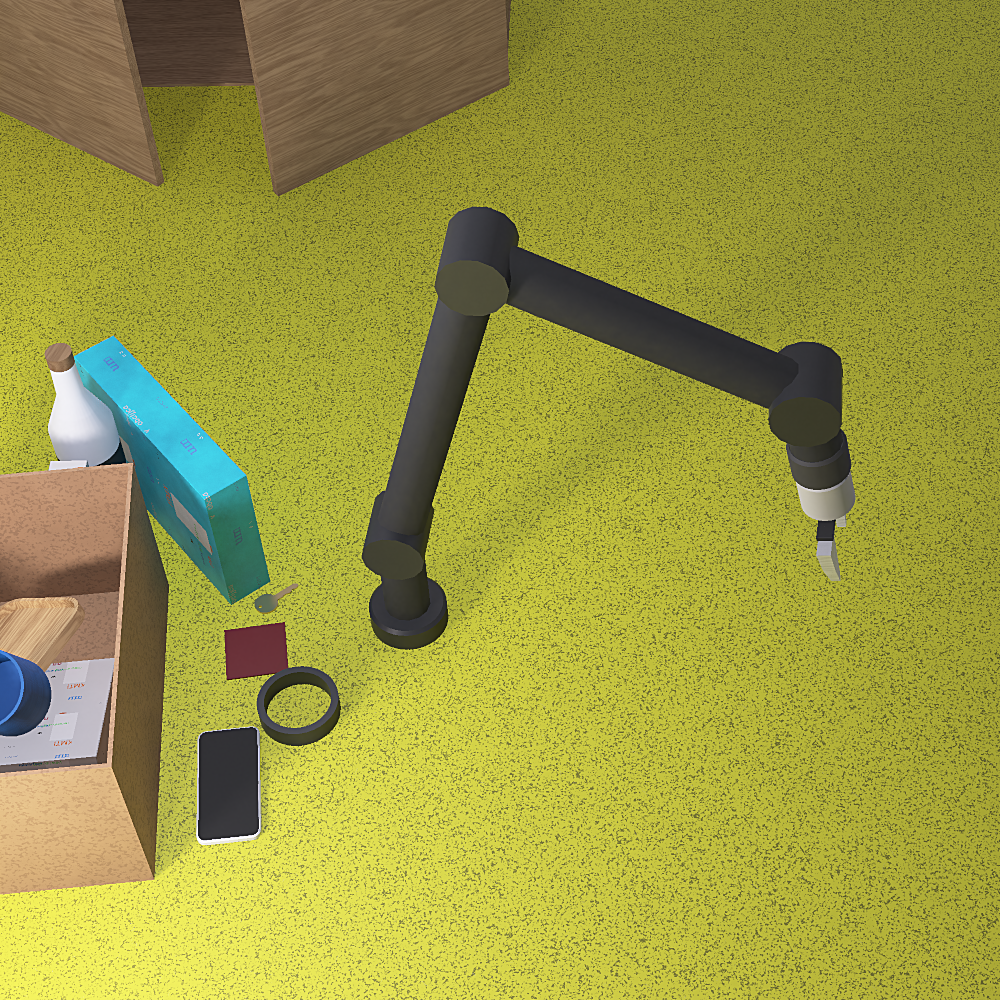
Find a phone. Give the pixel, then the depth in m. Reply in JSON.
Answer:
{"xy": [229, 786], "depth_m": 1.974}

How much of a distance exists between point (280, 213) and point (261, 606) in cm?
72.3

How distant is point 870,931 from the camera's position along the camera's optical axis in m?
1.835

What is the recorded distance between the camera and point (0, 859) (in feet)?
6.087

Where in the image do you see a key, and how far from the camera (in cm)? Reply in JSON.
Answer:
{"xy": [272, 600], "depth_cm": 214.8}

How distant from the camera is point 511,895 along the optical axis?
1.880 m

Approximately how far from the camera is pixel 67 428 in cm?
206.6

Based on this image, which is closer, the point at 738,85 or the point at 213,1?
the point at 738,85

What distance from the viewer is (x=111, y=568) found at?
2.134 meters

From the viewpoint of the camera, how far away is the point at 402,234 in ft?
8.460

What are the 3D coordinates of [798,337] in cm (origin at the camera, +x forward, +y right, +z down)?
(240.5, 39.8, -21.7)

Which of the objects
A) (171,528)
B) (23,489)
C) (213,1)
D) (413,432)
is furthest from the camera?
(213,1)

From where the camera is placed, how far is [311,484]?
2271 mm

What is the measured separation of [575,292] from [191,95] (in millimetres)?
1345

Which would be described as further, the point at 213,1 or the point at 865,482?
the point at 213,1

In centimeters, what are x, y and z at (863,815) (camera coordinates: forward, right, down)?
(192.4, 38.8, 33.7)

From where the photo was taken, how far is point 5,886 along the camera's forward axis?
6.221 feet

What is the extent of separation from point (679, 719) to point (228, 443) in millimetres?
707

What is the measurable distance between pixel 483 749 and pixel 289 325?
0.744m
